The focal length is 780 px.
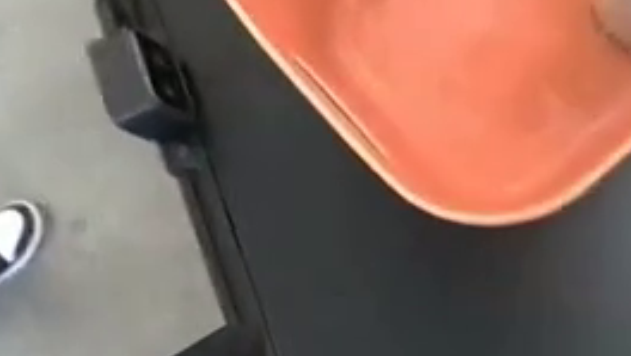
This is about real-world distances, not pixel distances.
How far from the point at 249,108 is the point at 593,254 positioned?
195 mm

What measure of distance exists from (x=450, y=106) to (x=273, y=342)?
0.152 meters

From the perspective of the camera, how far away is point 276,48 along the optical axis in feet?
0.948

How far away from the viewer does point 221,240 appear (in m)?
0.416

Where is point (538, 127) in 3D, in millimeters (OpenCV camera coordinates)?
(111, -25, 377)

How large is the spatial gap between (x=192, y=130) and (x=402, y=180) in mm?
168

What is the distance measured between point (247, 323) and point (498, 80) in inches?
7.08

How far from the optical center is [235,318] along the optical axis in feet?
1.338

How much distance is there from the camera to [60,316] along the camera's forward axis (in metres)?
1.411

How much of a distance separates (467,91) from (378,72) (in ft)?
0.154

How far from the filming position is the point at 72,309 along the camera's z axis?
1406 millimetres

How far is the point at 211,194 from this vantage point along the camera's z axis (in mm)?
422

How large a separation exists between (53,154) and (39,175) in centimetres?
4.8

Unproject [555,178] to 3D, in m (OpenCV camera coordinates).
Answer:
(0.118, 0.000, 0.369)

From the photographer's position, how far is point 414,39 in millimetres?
400

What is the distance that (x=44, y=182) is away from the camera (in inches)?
57.25

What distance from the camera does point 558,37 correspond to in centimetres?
38.1

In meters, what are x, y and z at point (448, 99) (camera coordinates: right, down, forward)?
(0.068, -0.040, 0.390)
